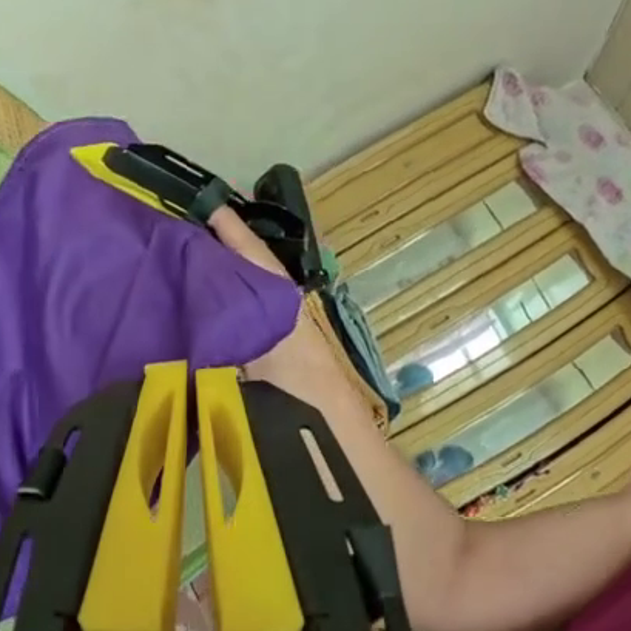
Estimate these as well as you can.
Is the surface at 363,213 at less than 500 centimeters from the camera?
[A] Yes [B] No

[A]

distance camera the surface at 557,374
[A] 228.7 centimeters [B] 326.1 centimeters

[A]

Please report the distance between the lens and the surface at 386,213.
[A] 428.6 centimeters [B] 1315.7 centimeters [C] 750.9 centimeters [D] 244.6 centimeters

[D]

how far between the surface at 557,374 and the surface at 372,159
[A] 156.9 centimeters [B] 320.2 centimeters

[A]

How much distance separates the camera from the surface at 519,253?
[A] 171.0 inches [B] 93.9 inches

[B]

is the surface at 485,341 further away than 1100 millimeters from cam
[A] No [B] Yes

[B]

